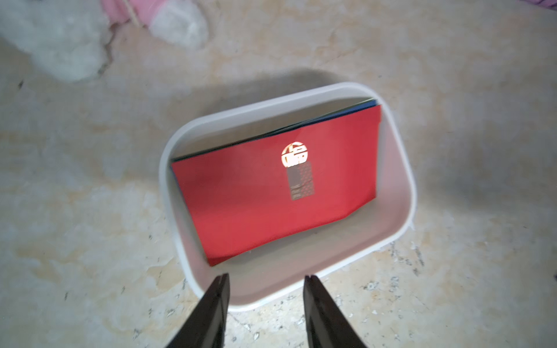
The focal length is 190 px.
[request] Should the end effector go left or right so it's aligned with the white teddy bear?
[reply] left
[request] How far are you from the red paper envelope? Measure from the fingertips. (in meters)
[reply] 0.103
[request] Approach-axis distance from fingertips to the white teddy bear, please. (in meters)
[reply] 0.158
